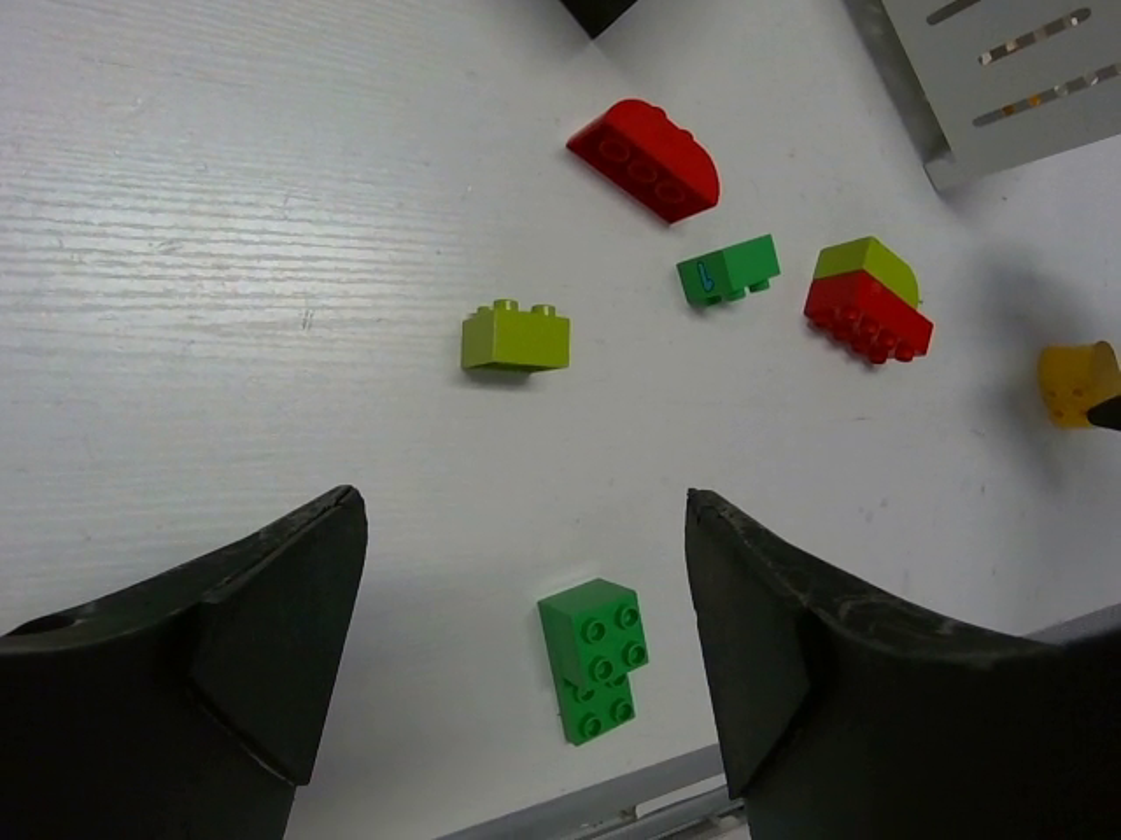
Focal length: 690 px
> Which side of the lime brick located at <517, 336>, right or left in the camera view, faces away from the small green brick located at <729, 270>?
left
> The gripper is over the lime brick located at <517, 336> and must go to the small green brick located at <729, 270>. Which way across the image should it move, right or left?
right
